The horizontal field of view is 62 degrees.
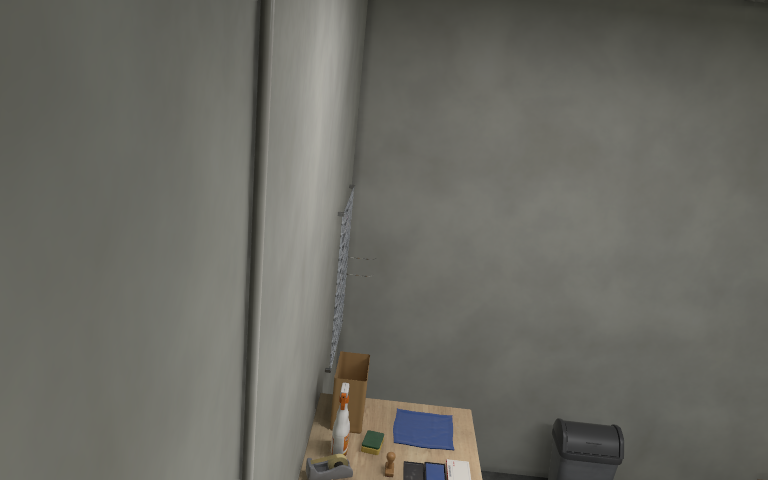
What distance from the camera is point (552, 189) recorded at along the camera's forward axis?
123.01 inches

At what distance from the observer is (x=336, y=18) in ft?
5.885

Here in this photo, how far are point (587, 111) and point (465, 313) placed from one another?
117.5 cm

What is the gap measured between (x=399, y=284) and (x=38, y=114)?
9.701 ft

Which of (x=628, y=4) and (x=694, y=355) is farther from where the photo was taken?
(x=694, y=355)

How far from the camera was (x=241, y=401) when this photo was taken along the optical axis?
106.0 cm

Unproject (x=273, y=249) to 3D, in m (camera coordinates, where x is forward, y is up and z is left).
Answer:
(1.203, -0.018, 0.209)

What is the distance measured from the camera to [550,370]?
3419 mm

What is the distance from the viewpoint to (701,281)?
10.612 feet

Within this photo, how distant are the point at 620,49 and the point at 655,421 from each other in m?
1.992

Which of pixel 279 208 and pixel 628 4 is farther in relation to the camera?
pixel 628 4

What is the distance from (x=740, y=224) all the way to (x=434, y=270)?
1.521 m

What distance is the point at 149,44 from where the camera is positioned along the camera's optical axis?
530mm

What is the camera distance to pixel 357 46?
2604mm

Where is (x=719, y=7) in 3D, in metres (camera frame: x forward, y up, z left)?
(2.847, 1.039, -1.500)

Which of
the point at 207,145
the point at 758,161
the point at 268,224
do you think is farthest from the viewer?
the point at 758,161

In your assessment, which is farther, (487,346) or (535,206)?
(487,346)

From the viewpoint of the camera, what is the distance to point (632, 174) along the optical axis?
10.126ft

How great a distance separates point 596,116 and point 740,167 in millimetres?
745

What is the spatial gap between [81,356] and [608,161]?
294.9 cm

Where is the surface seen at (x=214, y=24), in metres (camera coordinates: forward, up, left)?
(0.698, 0.236, 0.186)

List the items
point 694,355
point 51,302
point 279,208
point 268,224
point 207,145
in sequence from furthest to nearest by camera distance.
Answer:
point 694,355 → point 279,208 → point 268,224 → point 207,145 → point 51,302

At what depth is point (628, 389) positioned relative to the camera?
3.434 meters
